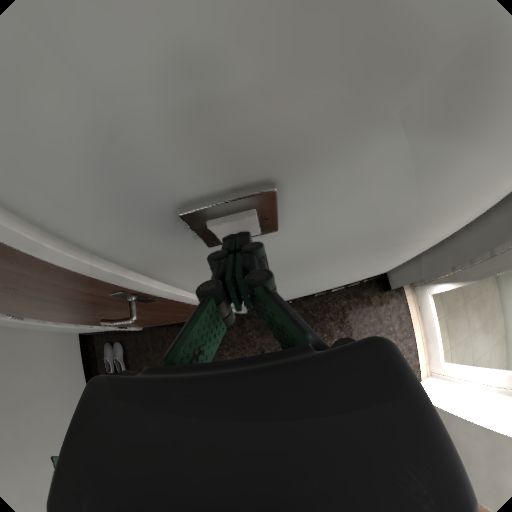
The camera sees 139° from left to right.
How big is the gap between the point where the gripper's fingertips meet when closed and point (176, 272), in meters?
0.21

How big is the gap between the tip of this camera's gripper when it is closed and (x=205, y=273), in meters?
0.22

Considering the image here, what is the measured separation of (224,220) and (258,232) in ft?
0.18

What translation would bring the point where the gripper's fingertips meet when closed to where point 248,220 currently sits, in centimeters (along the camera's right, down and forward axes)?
(0.7, -3.0, 1.3)

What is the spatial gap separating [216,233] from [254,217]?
44 mm

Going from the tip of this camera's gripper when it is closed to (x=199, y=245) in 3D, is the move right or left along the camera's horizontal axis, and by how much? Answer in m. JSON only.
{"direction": "left", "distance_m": 0.057}

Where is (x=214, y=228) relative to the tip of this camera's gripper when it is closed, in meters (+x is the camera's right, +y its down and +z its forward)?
(-0.023, -0.023, 0.012)

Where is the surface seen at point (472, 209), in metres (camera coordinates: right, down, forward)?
(0.605, -0.130, 0.358)

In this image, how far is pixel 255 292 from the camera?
10.1 cm

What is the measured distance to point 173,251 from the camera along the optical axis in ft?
0.84

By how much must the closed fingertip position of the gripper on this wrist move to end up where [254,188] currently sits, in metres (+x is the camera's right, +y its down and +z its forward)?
(0.012, -0.053, -0.005)

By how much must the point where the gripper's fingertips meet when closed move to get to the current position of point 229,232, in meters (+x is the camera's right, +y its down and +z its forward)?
(-0.013, -0.022, 0.036)

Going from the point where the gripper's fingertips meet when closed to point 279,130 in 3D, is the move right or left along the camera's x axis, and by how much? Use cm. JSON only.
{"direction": "right", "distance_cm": 2.8}

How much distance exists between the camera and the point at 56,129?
0.06 metres

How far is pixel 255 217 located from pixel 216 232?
0.138 feet

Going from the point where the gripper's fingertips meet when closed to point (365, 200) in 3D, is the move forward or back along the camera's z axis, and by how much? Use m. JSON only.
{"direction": "forward", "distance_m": 0.059}

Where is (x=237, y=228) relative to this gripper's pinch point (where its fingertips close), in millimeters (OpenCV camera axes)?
(-4, -25, 30)

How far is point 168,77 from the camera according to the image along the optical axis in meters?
0.07

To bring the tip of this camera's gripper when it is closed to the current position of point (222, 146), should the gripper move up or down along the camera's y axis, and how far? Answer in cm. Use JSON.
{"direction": "up", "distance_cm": 6.8}

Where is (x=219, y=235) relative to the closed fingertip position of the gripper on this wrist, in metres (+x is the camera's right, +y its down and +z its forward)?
(-0.023, -0.019, 0.038)
